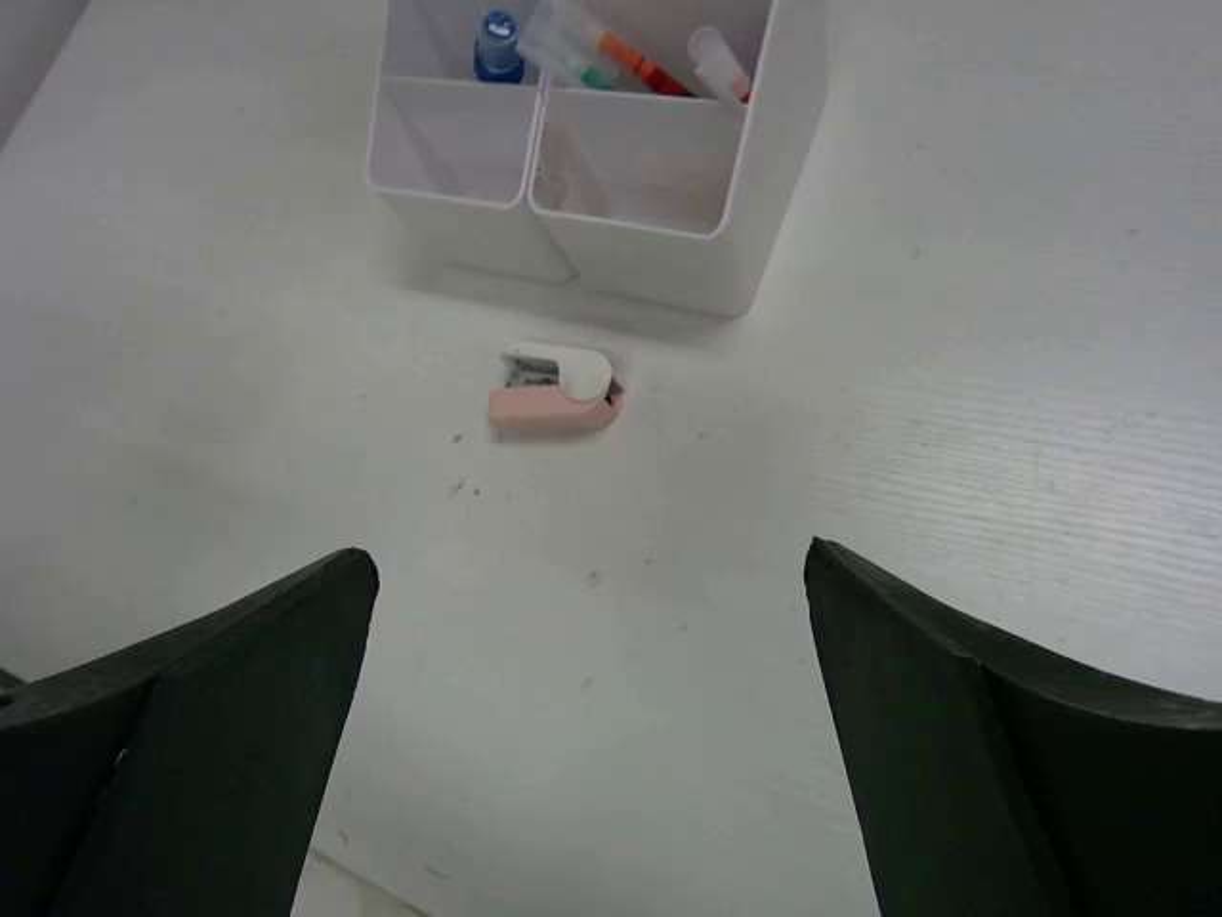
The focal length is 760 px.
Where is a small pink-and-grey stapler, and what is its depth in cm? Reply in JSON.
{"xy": [562, 390], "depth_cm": 35.1}
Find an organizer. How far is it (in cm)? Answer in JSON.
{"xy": [642, 195], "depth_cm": 37.2}
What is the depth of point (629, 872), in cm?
30.3
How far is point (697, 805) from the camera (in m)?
0.303
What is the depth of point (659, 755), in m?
0.313
